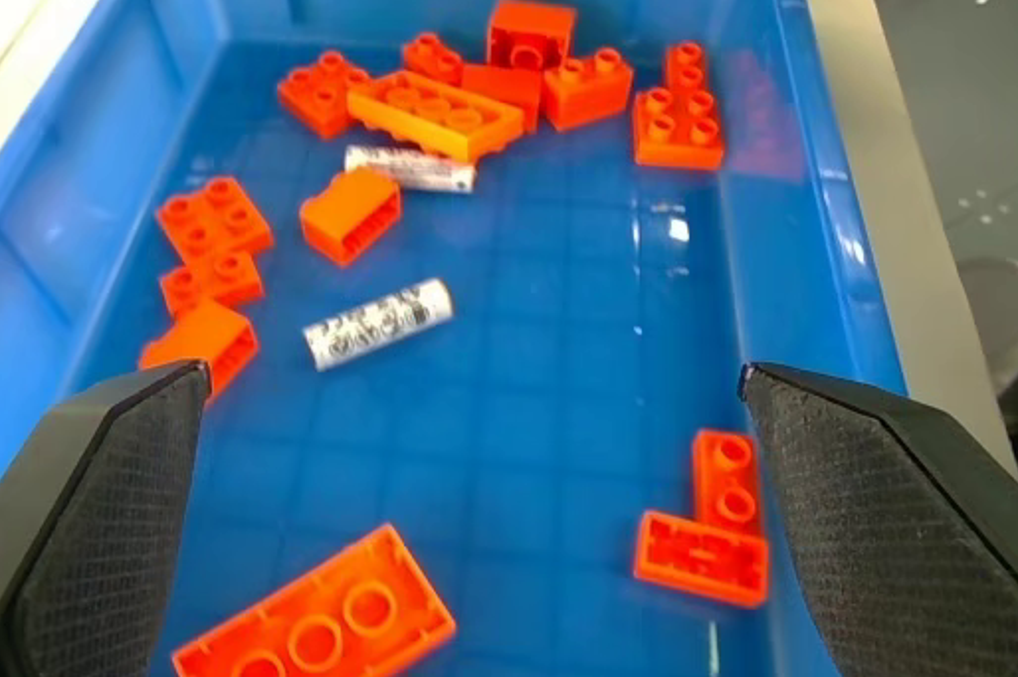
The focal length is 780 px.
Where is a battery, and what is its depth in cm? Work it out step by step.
Location: (414, 309)
Opposite edges: (311, 350), (449, 295)
Size in pixels = sqrt((449 - 311)**2 + (350 - 295)**2) = 149 px
Real size ~ 4.5 cm
Distance from the camera = focal length * real size / size in pixels = 780 * 4.5 / 149 = 23.6 cm
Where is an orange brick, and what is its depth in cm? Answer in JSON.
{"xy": [321, 642], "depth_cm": 18.5}
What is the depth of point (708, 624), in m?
0.193
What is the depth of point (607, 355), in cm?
23.9
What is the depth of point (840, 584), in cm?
7.8
